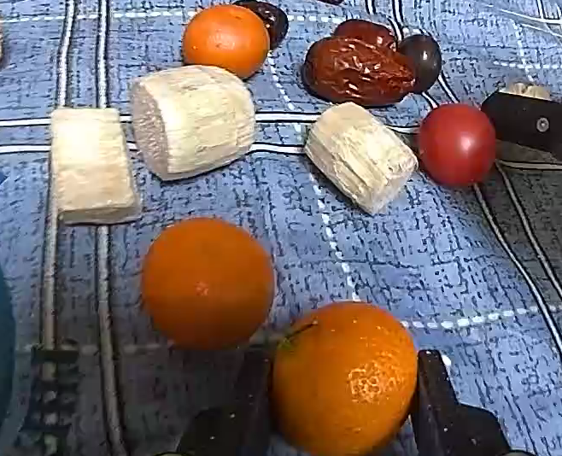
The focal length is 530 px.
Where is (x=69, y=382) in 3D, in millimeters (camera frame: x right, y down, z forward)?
(-53, 38, 119)

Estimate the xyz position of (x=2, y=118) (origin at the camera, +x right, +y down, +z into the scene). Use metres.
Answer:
(-0.100, -0.039, 0.167)

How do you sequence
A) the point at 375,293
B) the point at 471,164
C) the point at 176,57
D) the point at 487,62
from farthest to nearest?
the point at 487,62
the point at 176,57
the point at 471,164
the point at 375,293

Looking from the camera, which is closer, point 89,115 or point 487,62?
point 89,115

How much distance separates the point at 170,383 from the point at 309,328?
4.2 cm

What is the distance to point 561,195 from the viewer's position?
0.675 feet

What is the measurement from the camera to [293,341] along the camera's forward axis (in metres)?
0.108

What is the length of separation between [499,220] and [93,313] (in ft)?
0.481

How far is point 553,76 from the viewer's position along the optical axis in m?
0.268

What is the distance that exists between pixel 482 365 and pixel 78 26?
0.670 feet

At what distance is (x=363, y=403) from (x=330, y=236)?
0.075 metres

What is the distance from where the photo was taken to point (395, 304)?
155 mm

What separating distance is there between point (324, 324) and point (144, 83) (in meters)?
0.091

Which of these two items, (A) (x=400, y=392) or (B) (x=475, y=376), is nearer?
(A) (x=400, y=392)

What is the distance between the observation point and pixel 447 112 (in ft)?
0.608

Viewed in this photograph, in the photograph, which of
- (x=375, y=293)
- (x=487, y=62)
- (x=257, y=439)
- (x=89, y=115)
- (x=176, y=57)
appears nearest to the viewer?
(x=257, y=439)

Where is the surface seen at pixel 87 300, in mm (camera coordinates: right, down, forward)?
(-53, 19, 134)

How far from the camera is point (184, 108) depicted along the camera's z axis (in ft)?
0.479

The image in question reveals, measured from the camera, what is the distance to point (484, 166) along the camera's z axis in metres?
0.183

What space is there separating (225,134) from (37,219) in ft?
0.204

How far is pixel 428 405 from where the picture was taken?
0.309 feet

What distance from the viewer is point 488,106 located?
7.45 inches

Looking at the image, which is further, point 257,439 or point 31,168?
point 31,168
